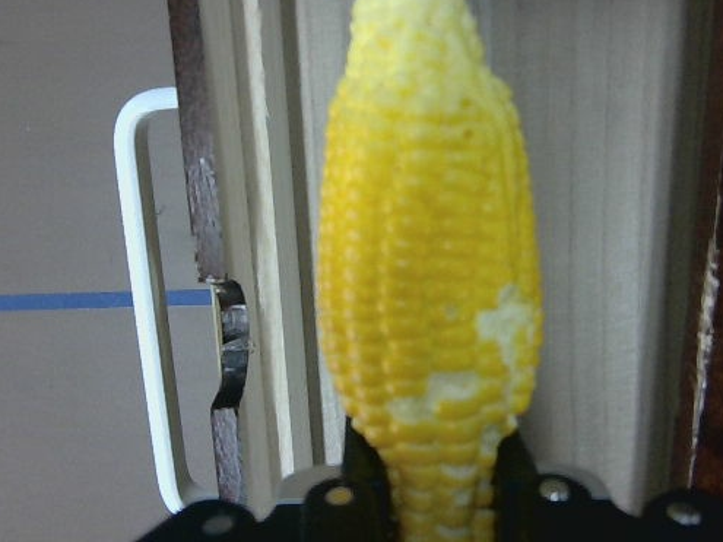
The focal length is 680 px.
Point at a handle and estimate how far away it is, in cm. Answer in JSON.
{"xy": [133, 132], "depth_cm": 37.9}
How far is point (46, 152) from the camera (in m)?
0.383
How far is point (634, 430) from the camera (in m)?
0.255
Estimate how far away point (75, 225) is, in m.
0.392
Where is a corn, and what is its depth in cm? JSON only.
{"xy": [430, 292], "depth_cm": 11.3}
